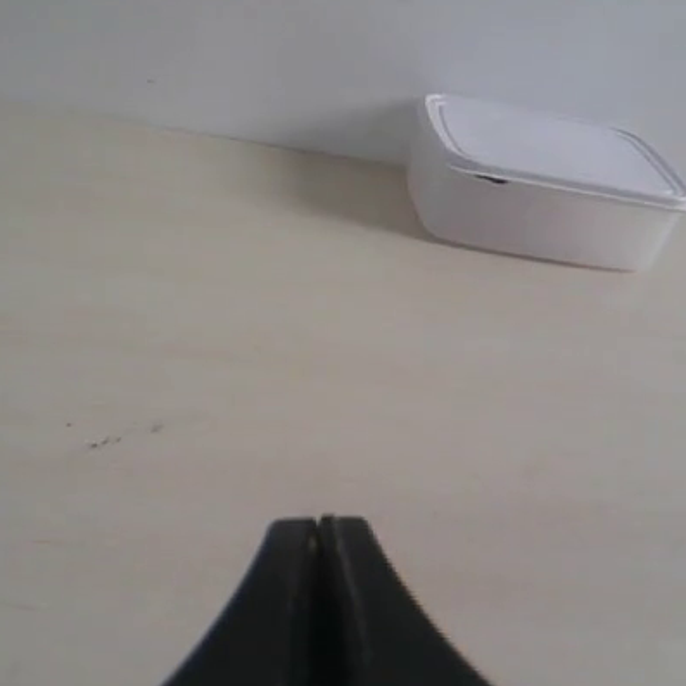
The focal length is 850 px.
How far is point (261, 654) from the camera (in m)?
0.081
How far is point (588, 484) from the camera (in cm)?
41.3
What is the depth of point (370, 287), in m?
0.524
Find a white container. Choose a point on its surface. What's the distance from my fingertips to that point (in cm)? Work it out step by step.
Where the fingertips would meet: at (321, 580), depth ≈ 12.0 cm
White container: at (510, 180), depth ≈ 55.5 cm
Ahead = object depth − fingertip depth = 55.5 − 12.0 = 43.5 cm
Right of the fingertips ≈ 12.9 cm
Down from the fingertips ≈ -14.5 cm
Straight-line distance = √(ahead² + right² + down²) = √(43.5² + 12.9² + (-14.5)²) = 47.6 cm
